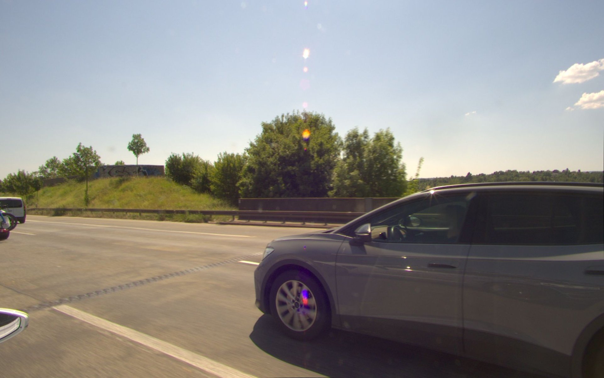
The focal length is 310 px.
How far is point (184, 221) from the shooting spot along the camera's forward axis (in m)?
20.8

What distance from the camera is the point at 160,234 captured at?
13086mm

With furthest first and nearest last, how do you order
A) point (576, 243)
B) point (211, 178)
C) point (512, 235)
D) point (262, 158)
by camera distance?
1. point (211, 178)
2. point (262, 158)
3. point (512, 235)
4. point (576, 243)

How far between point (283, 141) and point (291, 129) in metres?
0.99

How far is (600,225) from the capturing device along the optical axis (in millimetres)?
2154

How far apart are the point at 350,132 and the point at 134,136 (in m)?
34.2

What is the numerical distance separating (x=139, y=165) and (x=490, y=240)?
5182 centimetres

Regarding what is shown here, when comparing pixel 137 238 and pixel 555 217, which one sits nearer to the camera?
pixel 555 217

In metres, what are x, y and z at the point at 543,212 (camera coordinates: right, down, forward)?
(1.80, 0.13, 2.30)

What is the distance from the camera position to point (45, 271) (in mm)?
6443

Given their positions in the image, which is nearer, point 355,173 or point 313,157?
point 355,173

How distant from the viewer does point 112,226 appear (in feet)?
55.5

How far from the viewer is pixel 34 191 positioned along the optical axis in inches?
2072

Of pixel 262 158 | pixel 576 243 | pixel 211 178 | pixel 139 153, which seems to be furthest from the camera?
pixel 139 153

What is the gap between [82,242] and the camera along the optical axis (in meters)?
10.7

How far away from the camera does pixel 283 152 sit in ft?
72.3

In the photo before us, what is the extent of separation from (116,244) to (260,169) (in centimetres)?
1386

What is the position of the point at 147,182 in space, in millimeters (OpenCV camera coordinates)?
(-19421, -1435, 38591)

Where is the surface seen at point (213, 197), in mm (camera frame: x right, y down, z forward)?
(-9753, 318, 33951)

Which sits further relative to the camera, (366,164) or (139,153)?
(139,153)

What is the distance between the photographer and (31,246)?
386 inches

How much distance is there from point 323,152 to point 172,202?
53.2ft

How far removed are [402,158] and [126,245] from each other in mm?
17247
